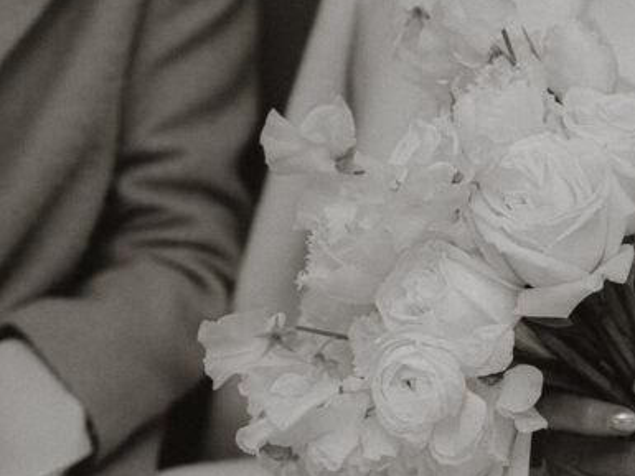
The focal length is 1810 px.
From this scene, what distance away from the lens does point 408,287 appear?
3.49ft

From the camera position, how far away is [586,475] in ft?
4.03

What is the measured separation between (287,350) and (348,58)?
597mm

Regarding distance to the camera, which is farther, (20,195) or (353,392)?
(20,195)

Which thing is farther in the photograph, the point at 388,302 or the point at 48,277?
the point at 48,277

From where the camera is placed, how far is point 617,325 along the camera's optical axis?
1.16m

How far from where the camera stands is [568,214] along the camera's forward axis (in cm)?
102

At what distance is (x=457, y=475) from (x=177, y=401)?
2.54 ft

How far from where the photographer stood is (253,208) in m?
1.88

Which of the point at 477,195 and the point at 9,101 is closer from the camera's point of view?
the point at 477,195

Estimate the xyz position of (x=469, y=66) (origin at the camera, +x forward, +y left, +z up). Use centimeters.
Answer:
(113, -9, 11)

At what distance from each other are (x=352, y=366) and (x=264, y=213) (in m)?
0.53

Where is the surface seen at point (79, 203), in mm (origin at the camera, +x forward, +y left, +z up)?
(1686, 218, 32)

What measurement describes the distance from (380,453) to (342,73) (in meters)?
0.68

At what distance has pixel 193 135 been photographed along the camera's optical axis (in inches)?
67.4

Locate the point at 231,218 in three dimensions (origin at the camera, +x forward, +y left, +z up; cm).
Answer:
(175, 8, 2)

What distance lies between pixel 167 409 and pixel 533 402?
65cm

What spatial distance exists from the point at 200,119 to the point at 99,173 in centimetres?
11

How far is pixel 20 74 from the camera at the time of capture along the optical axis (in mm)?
1658

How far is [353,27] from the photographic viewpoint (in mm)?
1655

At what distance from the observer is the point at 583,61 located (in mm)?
1103
